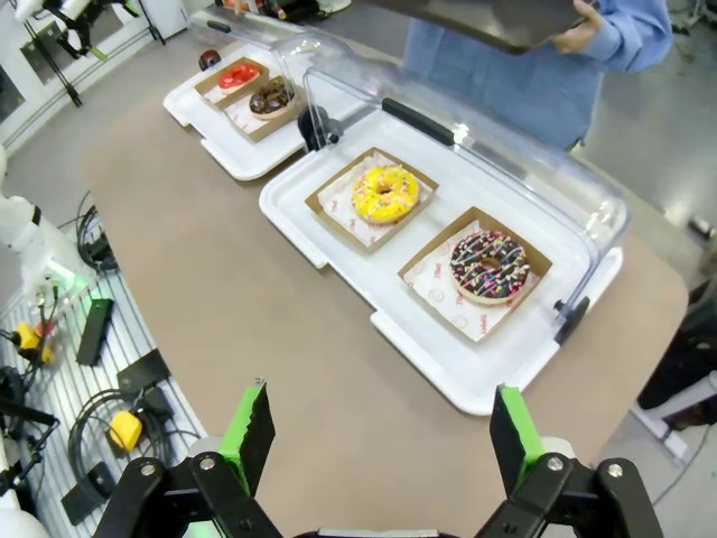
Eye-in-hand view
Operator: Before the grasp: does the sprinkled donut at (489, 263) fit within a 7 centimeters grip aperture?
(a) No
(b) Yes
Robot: (a)
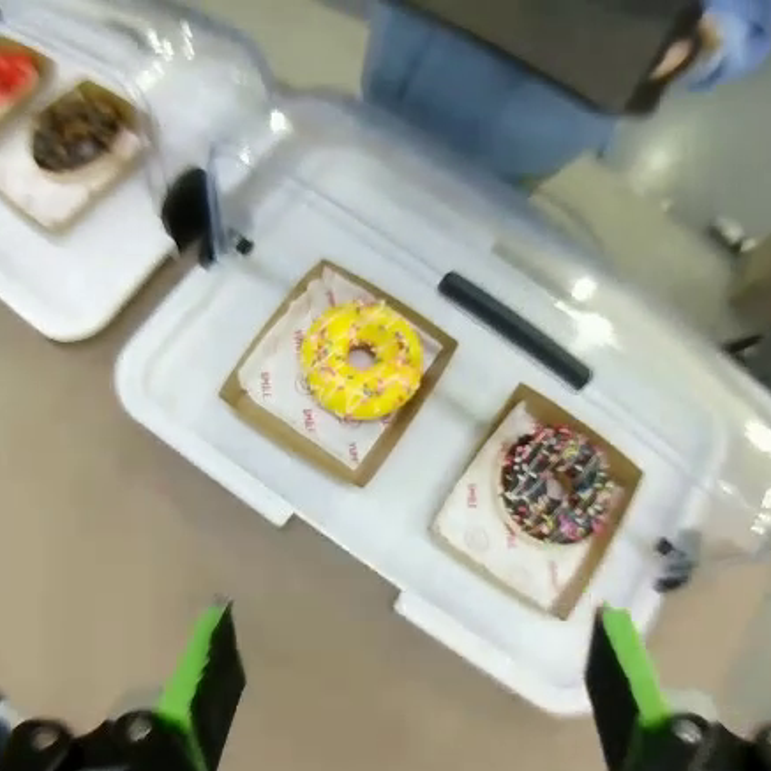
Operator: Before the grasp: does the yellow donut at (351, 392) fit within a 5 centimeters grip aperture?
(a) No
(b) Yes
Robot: (a)
